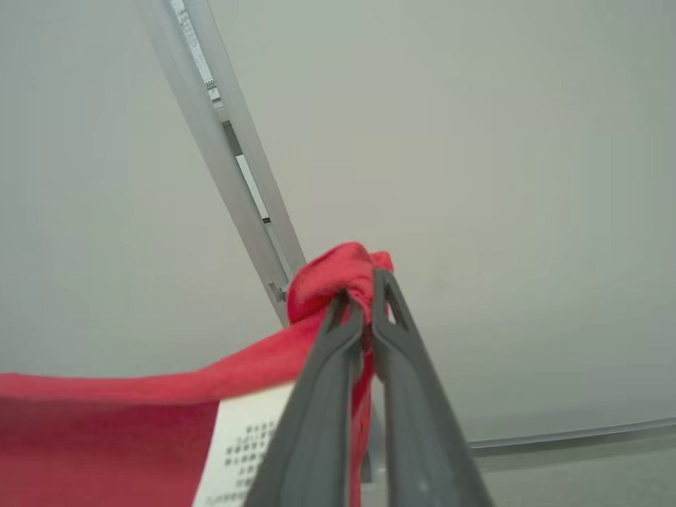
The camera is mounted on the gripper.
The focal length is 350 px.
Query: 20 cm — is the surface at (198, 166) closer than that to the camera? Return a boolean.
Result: false
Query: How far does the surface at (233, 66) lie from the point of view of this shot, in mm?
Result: 382 mm
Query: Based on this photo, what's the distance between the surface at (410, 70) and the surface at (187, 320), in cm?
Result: 47.3 cm
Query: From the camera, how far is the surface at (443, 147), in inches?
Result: 15.2 in
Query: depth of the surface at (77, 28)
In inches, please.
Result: 15.2 in
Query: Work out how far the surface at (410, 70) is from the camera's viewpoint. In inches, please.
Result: 14.1 in
